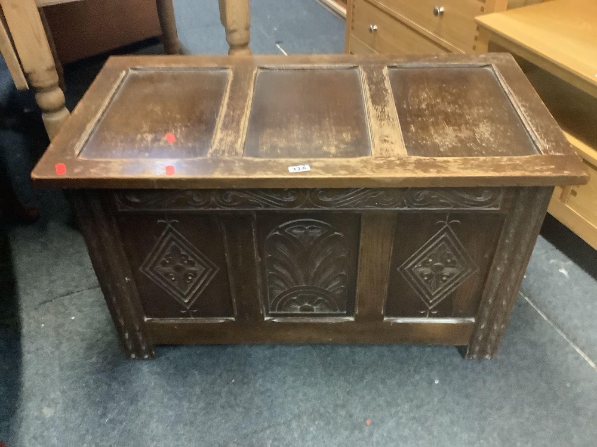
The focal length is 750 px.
**Report the longest visible dimension of the carved scroll frieze at (312, 199).**
2 feet

**I'm curious how long the dark wood furniture at (329, 224) is.**
3 feet

**With the gripper opened to 1.2 feet, will the carved front panel at (440, 264) fit between the fingers? Yes or no?**
yes

**Actual length of the hinged chest lid at (308, 124), please.**
3 feet

